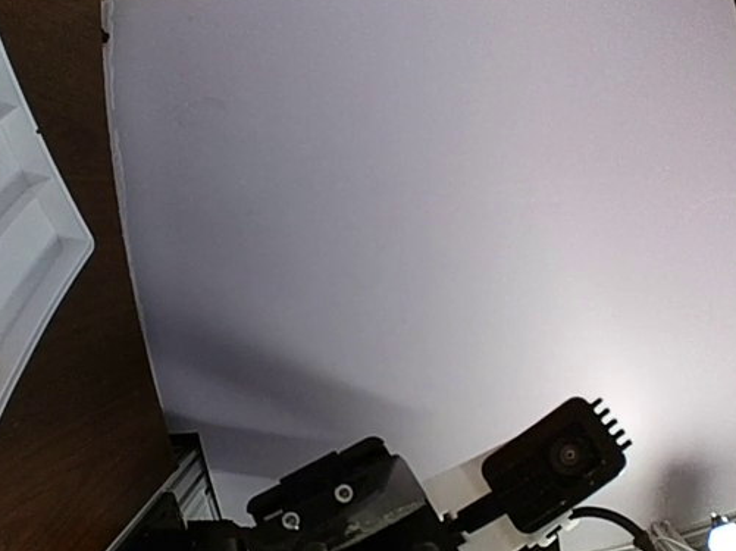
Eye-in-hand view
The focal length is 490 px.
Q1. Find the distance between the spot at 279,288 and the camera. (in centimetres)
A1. 66.3 centimetres

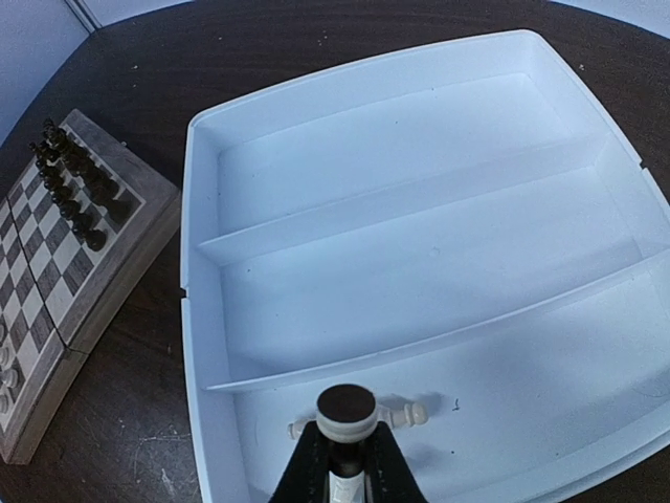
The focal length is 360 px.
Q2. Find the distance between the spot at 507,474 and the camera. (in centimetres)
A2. 13.7 centimetres

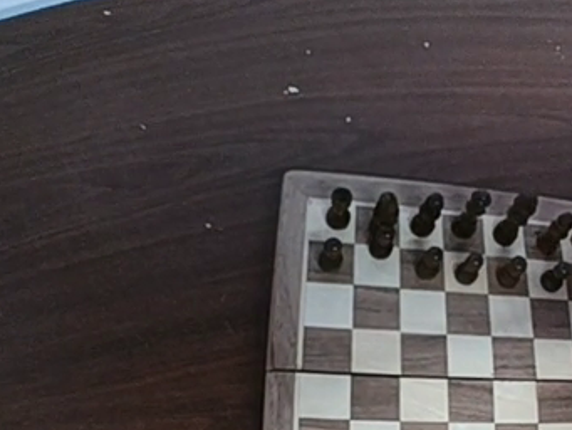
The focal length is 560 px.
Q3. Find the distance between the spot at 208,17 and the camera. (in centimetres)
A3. 52.2 centimetres

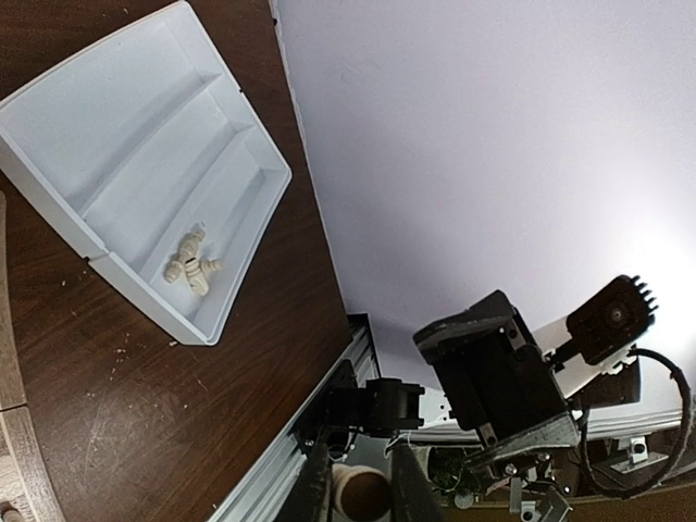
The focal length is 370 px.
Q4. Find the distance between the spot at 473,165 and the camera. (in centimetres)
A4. 58.2 centimetres

